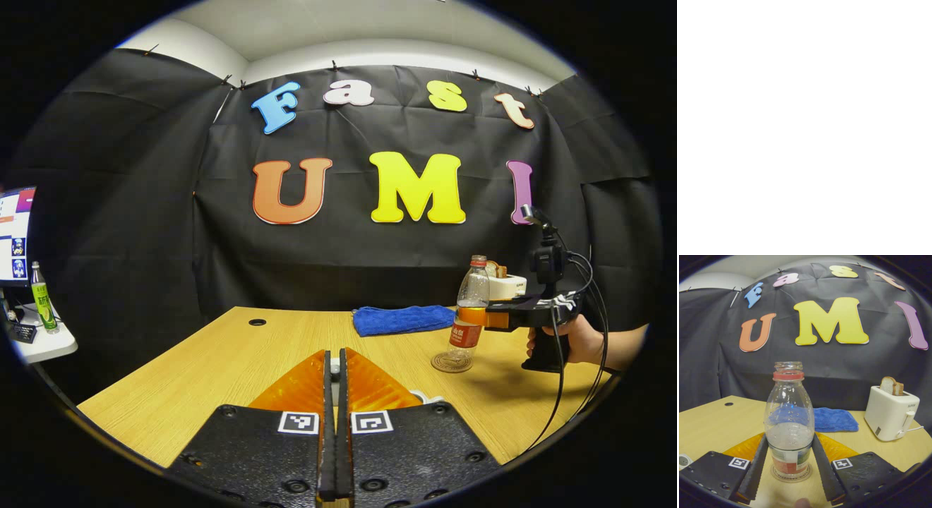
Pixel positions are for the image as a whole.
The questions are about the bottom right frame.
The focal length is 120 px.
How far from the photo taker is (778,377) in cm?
10.4

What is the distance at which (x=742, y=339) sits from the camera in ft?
2.445

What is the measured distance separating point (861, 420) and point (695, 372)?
1172 millimetres

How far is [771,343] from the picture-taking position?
0.647 meters

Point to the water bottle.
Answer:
[789,420]

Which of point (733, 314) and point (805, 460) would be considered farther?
point (733, 314)

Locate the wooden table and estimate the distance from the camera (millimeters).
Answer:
(713, 427), 304 millimeters

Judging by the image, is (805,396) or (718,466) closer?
(718,466)

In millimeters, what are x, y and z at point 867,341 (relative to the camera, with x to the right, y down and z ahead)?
(293, -217, 458)

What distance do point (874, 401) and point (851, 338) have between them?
0.327 metres

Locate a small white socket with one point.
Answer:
(682, 460)

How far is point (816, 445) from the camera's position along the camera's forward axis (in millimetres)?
105

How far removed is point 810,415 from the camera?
4.41 inches

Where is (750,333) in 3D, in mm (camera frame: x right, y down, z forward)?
(-385, -416, 719)

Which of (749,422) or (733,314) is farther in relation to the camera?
(733,314)

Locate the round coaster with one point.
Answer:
(792, 479)

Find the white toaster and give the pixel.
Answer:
(891, 413)

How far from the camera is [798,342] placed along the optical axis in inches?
23.31

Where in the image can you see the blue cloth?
(833, 419)

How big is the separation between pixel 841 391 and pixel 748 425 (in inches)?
17.50

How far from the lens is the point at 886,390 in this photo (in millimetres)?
333

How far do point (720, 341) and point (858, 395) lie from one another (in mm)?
1118

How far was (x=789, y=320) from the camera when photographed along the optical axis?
60.1 cm
